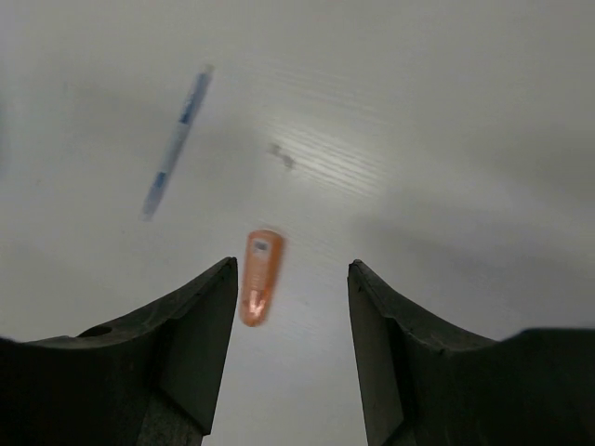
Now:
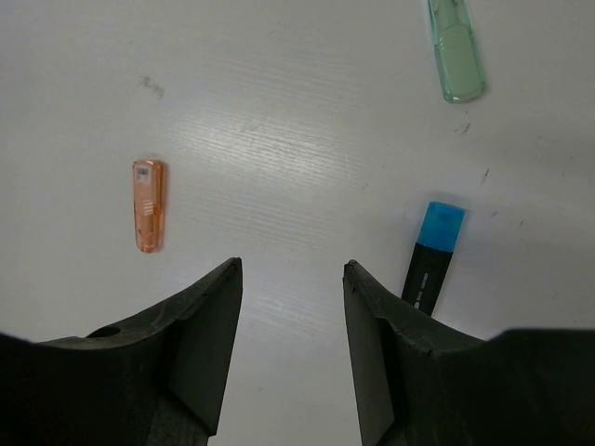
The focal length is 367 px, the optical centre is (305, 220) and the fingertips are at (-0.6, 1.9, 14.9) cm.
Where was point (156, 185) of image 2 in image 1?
[272, 261]
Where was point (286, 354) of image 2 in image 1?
out of view
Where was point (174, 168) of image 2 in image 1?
[291, 244]
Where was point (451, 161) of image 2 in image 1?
out of view
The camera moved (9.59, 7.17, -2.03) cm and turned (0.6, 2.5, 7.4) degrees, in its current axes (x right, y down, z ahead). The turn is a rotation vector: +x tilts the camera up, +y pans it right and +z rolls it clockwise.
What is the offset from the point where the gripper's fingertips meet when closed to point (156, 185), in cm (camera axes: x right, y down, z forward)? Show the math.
Same point in image 1: (272, 261)
Lens distortion: small
Corrected for the turn = (272, 261) rotated by (-0.6, -2.5, -7.4) degrees = (262, 270)
Parallax in x = 262 - 156 = 106 px
Pixels from centre = 262 - 305 = -43 px
Depth = (focal length * move right - pixels from centre * move ahead) / parallax = (367 * 9.59 - (-43) * (-2.03)) / 106 = (3519.53 - 87.29) / 106 = 3432.24 / 106 = 32.4 cm
Right of the camera = (x - centre x) * depth / focal length = (156 - 305) * 32.4 / 367 = -13.2 cm
Down from the camera = (y - centre y) * depth / focal length = (185 - 220) * 32.4 / 367 = -3.1 cm
Offset = (right, down, depth) - fingertips = (-13.2, -3.1, 32.4) - (-0.6, 1.9, 14.9) = (-12.6, -5.0, 17.5) cm
Is that point where the fingertips would close? no
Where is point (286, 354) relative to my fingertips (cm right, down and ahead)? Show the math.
Same point in image 1: out of view, so can't triangulate
Depth ~ 32.5 cm
Right of the camera = (x - centre x) * depth / focal length = (286 - 305) * 32.5 / 367 = -1.7 cm
Down from the camera = (y - centre y) * depth / focal length = (354 - 220) * 32.5 / 367 = 11.9 cm
Offset = (right, down, depth) - fingertips = (-1.7, 11.9, 32.5) - (-0.6, 1.9, 14.9) = (-1.1, 10.0, 17.6) cm
Is that point where the fingertips would close? no
